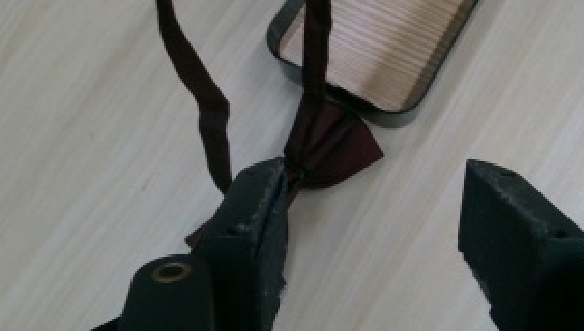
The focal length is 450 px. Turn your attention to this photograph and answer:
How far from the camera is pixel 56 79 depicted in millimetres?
317

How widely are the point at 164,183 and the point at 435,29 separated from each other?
0.191 metres

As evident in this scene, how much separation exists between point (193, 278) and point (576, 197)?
24.4 centimetres

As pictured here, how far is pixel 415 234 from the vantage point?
9.88 inches

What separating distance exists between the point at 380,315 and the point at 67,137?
227 millimetres

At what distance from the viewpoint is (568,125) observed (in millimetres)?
248

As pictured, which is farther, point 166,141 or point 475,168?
point 166,141

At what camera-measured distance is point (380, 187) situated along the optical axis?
0.260m

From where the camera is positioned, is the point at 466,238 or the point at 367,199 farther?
the point at 367,199

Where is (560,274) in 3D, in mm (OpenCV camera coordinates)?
(43, 17, 67)

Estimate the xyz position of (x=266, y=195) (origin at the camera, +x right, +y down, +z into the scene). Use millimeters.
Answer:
(-5, 6, 86)

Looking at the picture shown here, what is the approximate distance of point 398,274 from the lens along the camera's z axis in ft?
0.813

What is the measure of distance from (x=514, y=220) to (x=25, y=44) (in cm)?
35.0

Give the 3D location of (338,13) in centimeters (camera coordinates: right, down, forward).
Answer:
(3.0, -9.5, 28.0)

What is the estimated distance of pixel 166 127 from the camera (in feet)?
0.965

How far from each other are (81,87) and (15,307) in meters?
0.142

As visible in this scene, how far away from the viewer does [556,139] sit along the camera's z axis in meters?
0.248

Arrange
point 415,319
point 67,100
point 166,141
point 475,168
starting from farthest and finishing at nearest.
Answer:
point 67,100, point 166,141, point 415,319, point 475,168

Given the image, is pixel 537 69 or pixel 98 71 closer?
pixel 537 69

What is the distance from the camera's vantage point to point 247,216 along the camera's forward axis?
0.258ft

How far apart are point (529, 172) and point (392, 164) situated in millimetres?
79

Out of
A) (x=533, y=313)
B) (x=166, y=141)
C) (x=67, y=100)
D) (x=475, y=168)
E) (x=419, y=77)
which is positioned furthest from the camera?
(x=67, y=100)

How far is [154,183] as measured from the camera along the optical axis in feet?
0.942
